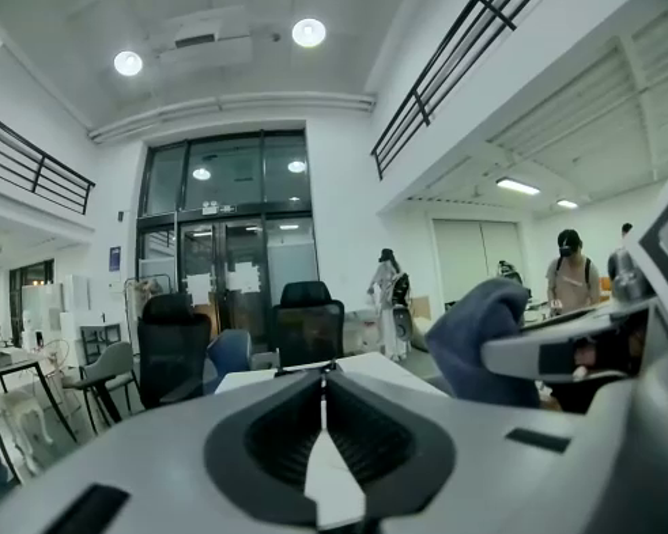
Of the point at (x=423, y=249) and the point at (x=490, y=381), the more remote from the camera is the point at (x=423, y=249).
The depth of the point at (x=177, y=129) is 10.0 feet.
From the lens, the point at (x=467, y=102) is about 5.1 feet away.
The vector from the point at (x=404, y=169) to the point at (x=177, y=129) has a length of 14.3 feet.
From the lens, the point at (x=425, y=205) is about 13.2 feet away.
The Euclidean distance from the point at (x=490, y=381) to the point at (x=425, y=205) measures 14.7 feet.
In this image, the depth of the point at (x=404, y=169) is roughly 9.3 feet.
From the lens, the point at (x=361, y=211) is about 12.2 feet away.
